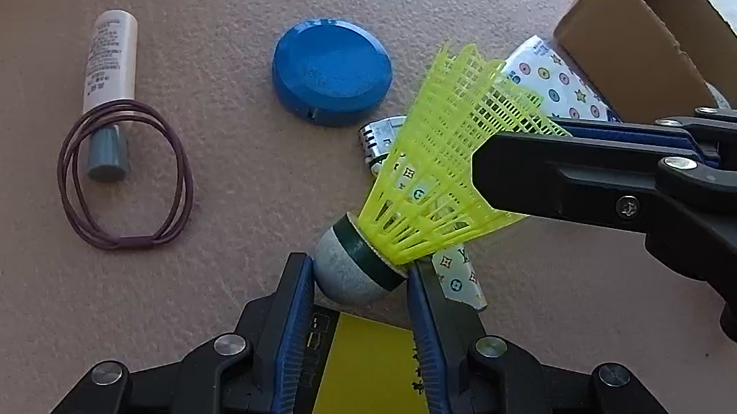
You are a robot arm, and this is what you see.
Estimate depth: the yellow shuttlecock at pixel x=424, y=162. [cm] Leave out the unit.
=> 11.0
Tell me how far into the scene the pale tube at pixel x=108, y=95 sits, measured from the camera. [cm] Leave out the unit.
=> 12.9
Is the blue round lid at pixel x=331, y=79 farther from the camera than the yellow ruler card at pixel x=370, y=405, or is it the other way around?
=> blue round lid
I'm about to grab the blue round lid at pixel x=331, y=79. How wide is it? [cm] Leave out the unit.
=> 4.9
